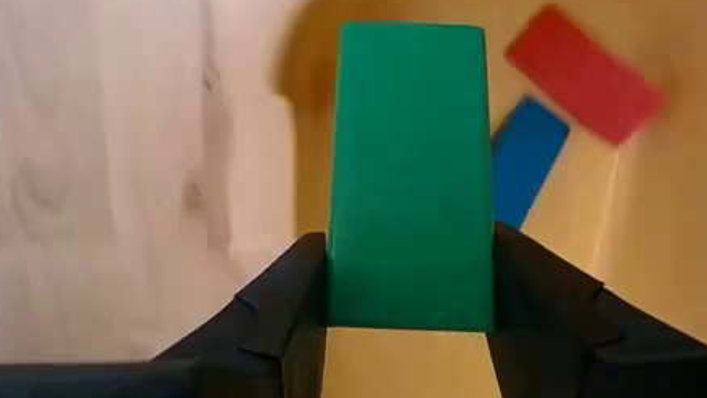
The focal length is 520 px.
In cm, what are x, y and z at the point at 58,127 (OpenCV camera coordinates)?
(-13.9, -3.4, 23.8)

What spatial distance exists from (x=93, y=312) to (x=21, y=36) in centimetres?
14.6

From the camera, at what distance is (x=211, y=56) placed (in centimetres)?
23.1

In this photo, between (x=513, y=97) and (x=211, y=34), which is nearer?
(x=211, y=34)

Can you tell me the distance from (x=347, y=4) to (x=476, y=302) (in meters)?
0.174

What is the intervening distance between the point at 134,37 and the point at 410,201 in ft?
0.606

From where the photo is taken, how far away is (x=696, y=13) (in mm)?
232

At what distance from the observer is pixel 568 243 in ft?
0.927

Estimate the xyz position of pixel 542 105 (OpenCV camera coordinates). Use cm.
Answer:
(9.0, -4.5, 24.8)

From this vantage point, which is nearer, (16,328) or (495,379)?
(495,379)

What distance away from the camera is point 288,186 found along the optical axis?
0.259 metres

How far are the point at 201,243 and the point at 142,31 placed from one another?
0.108 meters

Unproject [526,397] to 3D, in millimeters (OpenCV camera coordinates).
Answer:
(23, 26, 70)

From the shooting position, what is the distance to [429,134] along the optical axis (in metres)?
0.097

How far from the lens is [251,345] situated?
0.063 meters

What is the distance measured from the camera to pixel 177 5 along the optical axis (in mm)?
222

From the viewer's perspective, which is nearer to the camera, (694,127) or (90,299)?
(694,127)

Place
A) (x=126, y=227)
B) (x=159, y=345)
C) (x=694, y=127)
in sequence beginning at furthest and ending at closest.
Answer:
(x=159, y=345), (x=126, y=227), (x=694, y=127)

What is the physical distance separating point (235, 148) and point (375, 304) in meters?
0.176

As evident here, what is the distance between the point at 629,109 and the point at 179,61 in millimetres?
208

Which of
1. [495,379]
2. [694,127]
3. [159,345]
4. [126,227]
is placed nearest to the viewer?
[495,379]

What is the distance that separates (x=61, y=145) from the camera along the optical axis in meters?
0.242

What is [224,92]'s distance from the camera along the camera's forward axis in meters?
0.238
